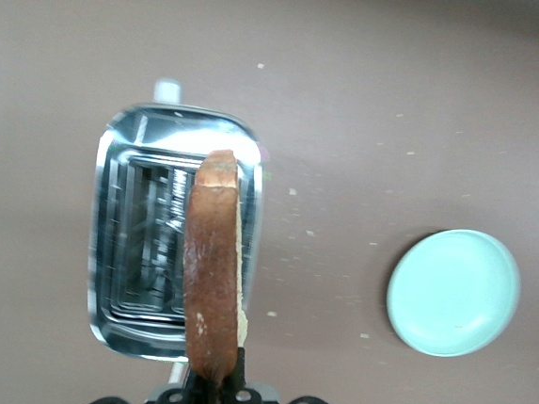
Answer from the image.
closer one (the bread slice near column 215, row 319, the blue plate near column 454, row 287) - The bread slice.
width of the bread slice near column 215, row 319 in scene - 19 mm.
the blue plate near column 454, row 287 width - 203 mm.
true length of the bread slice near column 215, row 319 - 88 mm.
